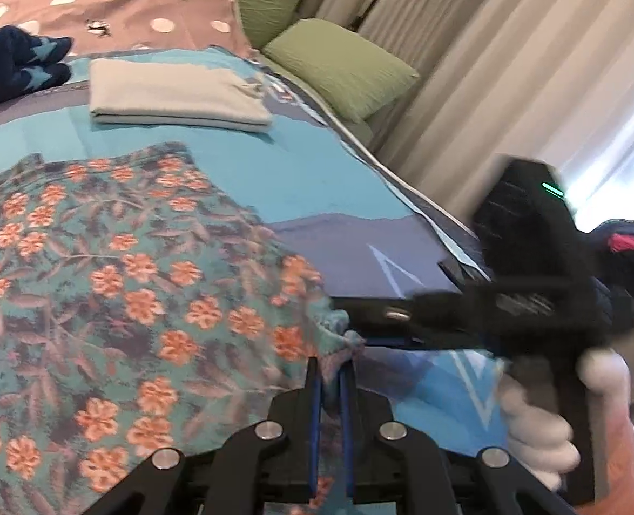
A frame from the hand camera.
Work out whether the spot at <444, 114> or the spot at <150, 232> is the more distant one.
spot at <444, 114>

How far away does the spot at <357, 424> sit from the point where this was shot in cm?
8.3

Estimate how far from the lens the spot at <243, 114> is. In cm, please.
36.3

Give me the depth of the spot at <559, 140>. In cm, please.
84.7

